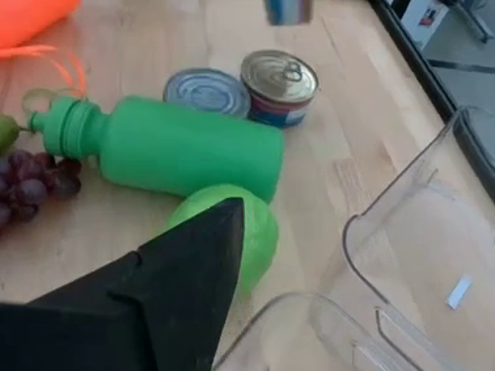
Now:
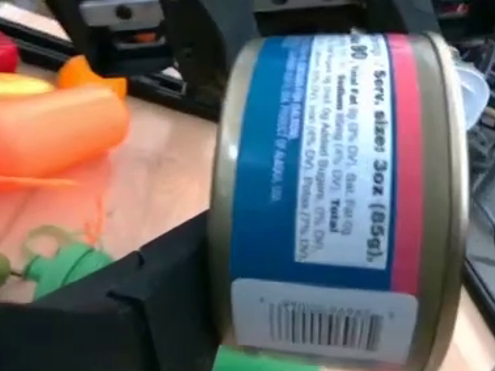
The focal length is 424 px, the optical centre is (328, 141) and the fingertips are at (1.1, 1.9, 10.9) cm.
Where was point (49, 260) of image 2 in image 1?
[45, 113]
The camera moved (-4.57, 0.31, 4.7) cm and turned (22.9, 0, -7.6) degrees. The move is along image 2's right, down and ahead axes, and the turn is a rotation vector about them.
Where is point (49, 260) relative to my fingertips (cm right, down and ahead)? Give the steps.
Match in image 1: (45, 113)
Lens distortion: small
Corrected for the turn = (45, 113) rotated by (-22.9, 0, 7.6) degrees = (29, 247)
Shift in x = 29 − 49 = -20 px
Pixels from centre = 29 − 328 = -299 px
Depth = (focal length × move right − pixels from centre × move ahead) ÷ shift = (424 × (-4.57) − (-299) × 4.7) ÷ (-20) = (-1937.68 − (-1405.3)) ÷ (-20) = -532.38 ÷ (-20) = 26.6 cm
Right of the camera ≈ -17.8 cm
Down from the camera ≈ 7.5 cm
Offset = (right, down, depth) − fingertips = (-17.8, 7.5, 26.6) − (1.1, 1.9, 10.9) = (-18.9, 5.6, 15.7) cm
Between the fingers? no
